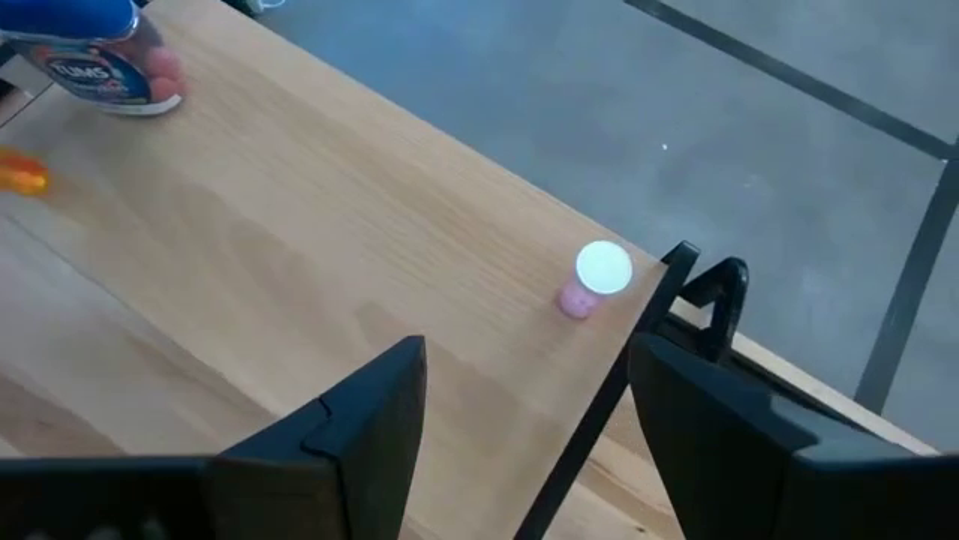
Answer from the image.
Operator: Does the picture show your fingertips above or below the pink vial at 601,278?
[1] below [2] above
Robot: [1]
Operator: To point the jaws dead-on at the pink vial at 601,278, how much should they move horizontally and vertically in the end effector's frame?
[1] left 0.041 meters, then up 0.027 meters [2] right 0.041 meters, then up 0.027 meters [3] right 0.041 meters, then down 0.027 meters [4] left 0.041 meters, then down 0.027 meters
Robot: [3]
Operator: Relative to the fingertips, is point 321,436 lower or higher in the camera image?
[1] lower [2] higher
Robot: [1]
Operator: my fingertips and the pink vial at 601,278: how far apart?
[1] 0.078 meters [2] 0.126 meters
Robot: [2]
